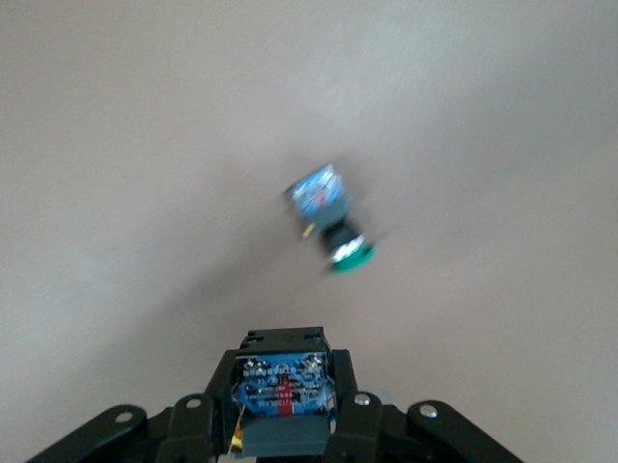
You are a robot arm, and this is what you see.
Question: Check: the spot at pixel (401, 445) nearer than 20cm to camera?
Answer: Yes

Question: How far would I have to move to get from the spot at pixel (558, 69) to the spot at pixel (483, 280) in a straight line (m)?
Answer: About 0.174m

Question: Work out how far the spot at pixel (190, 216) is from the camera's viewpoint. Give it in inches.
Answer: About 12.0in

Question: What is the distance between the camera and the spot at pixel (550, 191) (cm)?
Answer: About 30.2cm

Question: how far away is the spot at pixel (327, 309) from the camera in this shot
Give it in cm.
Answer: About 32.5cm

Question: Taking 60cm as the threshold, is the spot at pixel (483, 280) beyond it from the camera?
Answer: No

